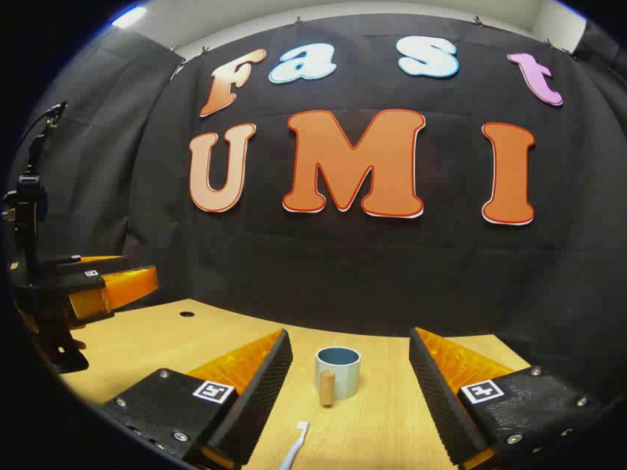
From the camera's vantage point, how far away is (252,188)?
26.21 inches

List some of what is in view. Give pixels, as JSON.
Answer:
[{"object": "white toothbrush", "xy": [291, 454]}, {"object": "pale blue cup", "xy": [337, 373]}]

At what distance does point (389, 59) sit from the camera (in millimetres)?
489

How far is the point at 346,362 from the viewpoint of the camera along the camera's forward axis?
13.73 inches

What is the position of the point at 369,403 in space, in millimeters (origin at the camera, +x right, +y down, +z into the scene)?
(80, 329, 301)

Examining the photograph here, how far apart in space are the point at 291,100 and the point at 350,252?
52.7 cm

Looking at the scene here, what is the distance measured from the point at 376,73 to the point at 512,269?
73.3cm

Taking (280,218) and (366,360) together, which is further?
(280,218)

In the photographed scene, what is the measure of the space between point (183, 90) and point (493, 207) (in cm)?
104.9

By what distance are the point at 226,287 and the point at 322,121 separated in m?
0.638

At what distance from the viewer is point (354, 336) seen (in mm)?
608

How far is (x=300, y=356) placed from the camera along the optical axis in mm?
493

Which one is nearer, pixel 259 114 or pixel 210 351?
pixel 210 351

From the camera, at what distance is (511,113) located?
1.301 feet

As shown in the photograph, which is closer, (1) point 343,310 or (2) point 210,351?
(2) point 210,351

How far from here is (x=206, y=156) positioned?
68.7 cm

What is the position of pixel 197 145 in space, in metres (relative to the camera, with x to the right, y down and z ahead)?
(-0.413, -0.339, 0.695)

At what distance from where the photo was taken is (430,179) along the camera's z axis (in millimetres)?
509
